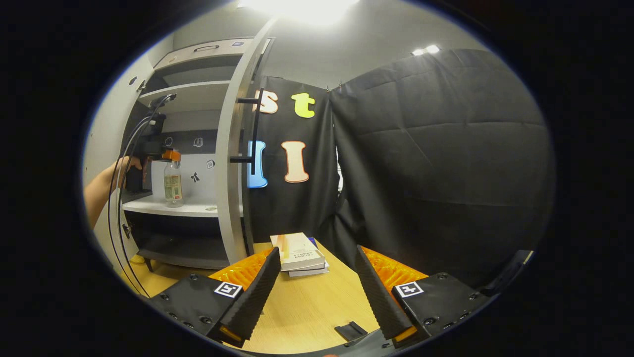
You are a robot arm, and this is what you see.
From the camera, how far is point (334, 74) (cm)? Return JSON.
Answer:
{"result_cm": 111}
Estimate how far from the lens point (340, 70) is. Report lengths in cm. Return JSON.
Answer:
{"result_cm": 108}
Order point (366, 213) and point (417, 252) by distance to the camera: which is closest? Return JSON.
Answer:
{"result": "point (417, 252)"}
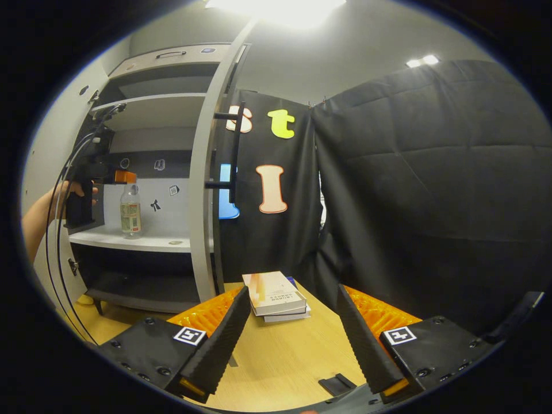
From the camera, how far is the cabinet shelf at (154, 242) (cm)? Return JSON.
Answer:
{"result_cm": 40}
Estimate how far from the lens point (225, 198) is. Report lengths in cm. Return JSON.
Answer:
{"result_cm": 83}
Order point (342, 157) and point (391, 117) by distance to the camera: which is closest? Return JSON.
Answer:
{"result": "point (391, 117)"}
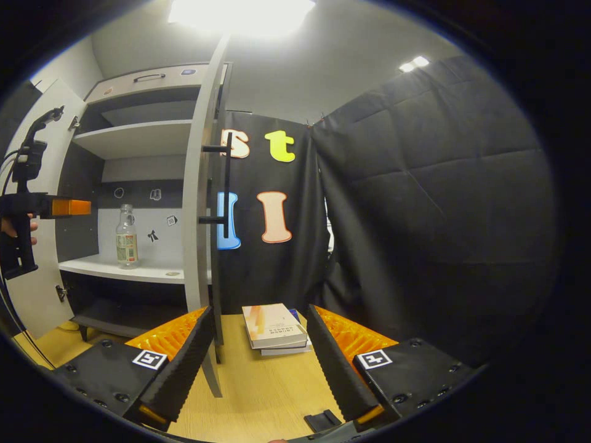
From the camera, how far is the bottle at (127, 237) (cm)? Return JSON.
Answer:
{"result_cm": 38}
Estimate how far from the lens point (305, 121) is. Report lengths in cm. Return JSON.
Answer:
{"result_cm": 124}
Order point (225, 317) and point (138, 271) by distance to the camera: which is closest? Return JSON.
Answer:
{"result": "point (138, 271)"}
